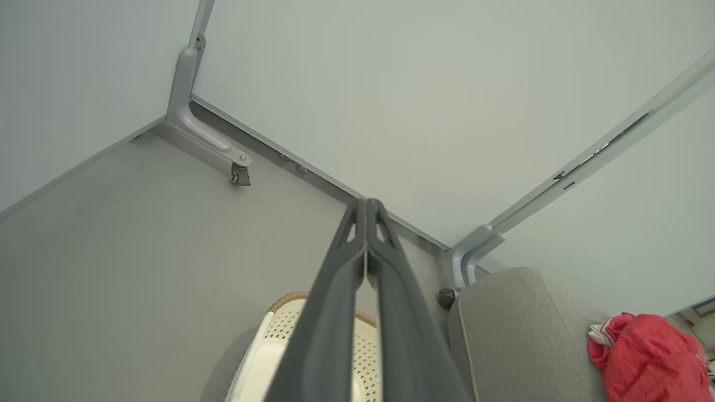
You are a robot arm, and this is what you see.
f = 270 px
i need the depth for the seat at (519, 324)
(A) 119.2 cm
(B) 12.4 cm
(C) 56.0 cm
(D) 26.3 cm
(C)
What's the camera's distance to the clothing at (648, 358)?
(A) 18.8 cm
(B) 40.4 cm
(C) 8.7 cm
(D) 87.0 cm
(B)
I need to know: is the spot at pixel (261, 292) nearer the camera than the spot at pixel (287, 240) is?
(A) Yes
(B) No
(A)
